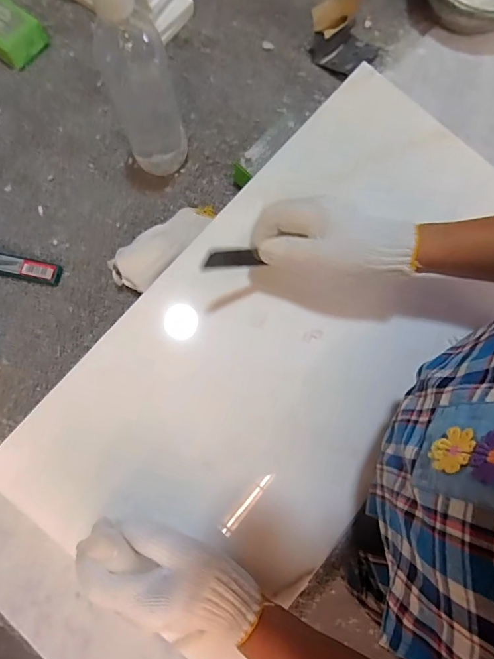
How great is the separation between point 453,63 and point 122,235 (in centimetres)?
49.1

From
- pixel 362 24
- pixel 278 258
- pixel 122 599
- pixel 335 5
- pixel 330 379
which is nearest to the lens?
pixel 122 599

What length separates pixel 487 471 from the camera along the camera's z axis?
0.178 metres

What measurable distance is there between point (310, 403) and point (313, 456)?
5.3 cm

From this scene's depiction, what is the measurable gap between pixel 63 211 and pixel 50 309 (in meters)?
0.126

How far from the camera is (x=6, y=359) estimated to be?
43.9cm

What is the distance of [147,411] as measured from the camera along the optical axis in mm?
385

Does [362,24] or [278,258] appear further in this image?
[362,24]

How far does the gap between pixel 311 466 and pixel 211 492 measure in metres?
0.104

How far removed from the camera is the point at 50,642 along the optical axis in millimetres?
343

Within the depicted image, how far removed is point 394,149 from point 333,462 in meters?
0.361

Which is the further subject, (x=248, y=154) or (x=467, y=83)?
(x=467, y=83)

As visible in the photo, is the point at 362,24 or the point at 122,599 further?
the point at 362,24

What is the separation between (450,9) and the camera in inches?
21.84

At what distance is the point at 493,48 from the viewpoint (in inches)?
23.20

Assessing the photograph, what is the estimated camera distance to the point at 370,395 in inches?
16.23

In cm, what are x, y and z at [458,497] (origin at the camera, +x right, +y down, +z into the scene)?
(9.9, 8.0, 18.5)

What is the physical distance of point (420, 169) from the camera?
1.619ft

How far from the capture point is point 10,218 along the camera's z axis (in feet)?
1.625

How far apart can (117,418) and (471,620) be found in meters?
0.311

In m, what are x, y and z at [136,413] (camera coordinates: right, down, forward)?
(-0.109, 0.084, 0.383)

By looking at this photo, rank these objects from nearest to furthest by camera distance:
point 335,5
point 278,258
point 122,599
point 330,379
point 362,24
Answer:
point 122,599 → point 278,258 → point 330,379 → point 335,5 → point 362,24

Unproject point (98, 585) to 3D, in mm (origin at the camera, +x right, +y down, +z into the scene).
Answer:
(-109, 188, 275)
